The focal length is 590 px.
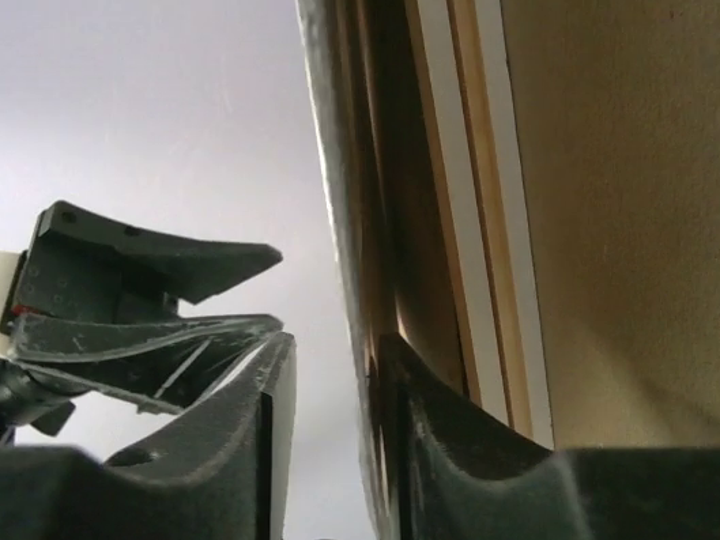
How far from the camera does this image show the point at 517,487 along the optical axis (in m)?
0.04

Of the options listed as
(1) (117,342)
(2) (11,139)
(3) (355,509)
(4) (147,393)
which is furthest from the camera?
(3) (355,509)

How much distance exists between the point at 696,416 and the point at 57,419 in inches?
14.43

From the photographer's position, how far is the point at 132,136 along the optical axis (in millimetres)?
659

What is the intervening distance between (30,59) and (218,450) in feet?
2.29

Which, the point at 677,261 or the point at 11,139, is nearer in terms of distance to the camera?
the point at 677,261

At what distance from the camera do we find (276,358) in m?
0.12

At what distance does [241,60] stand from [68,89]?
19.2 cm

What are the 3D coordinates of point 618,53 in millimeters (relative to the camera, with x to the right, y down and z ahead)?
(47, -40, 110)

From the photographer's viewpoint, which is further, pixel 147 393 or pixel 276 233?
pixel 276 233

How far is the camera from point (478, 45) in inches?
5.63

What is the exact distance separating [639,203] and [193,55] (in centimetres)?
62.4

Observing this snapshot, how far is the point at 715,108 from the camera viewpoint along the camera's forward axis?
8.9 centimetres

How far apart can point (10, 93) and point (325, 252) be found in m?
0.39

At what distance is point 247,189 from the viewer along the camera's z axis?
0.69 meters

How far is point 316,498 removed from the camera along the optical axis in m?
0.79

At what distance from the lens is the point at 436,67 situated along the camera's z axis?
131mm

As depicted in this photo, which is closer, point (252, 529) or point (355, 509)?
point (252, 529)

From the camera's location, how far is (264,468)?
3.34 inches

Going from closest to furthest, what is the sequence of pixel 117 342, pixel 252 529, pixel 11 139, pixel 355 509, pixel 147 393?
pixel 252 529 → pixel 117 342 → pixel 147 393 → pixel 11 139 → pixel 355 509

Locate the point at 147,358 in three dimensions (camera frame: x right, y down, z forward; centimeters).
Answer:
(-10.6, 4.4, 29.1)

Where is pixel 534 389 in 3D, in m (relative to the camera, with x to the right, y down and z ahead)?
(0.051, 0.035, 0.175)

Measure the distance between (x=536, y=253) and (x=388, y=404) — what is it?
0.241 feet
